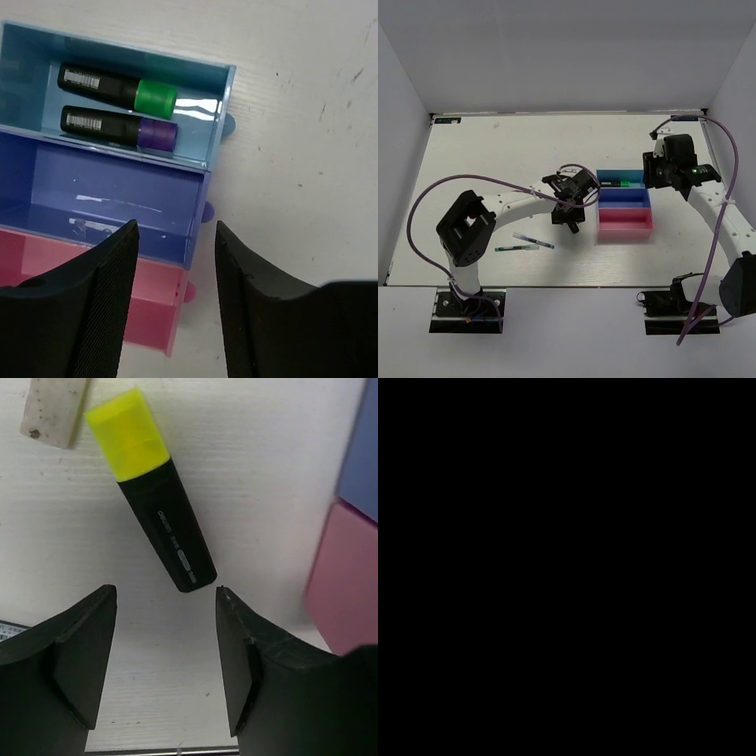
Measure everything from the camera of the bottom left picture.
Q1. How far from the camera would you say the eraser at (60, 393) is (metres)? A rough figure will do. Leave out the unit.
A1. 0.13

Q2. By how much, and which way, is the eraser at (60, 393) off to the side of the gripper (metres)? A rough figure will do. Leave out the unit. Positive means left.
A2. 0.04

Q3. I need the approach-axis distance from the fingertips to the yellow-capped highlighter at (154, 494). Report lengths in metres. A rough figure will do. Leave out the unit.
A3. 0.04

